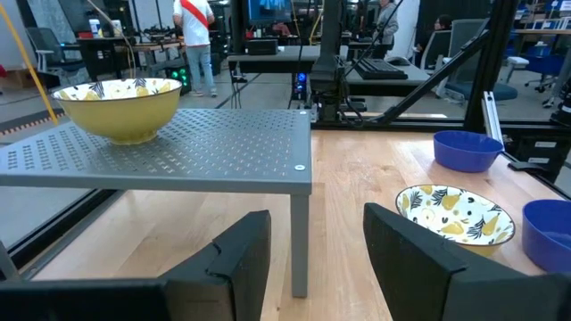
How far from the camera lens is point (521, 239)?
1.238ft

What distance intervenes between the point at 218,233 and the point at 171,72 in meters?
4.099

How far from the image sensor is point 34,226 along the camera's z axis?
39.6cm

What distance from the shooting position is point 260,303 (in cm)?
8.7

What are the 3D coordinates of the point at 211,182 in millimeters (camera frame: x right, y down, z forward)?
(-63, 15, 238)

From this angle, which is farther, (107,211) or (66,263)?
(107,211)

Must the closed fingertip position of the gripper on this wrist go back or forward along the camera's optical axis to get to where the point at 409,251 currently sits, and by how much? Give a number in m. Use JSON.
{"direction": "back", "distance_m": 0.037}

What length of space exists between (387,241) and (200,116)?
0.364 metres

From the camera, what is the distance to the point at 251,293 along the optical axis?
0.075 meters

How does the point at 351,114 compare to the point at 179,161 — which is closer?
the point at 179,161

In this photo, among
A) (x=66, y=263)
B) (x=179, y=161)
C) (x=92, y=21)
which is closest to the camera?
(x=179, y=161)

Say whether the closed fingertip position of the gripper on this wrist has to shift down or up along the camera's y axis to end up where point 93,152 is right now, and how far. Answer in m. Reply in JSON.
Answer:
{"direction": "up", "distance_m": 0.030}

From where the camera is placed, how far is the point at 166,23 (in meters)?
4.197

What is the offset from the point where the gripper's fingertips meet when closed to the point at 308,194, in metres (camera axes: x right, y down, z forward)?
(0.007, 0.007, 0.131)

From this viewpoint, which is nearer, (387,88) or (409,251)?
(409,251)

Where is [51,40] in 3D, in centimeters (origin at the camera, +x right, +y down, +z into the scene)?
(-297.2, -155.0, 358.9)

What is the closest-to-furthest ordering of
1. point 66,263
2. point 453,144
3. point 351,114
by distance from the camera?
point 66,263 → point 453,144 → point 351,114

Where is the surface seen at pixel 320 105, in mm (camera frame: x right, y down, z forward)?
(87, -155, 768)

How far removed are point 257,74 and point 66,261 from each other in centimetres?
101.3

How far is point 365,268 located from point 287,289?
96mm

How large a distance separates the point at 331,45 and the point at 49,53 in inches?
173.91

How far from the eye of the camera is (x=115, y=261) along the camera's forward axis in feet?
1.150

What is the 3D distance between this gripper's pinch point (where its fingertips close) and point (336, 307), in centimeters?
22.5

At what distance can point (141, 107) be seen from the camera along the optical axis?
0.914 ft

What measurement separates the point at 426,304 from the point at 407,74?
3.885 ft

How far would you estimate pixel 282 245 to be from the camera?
37.4 centimetres

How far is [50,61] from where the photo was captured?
366.1 cm
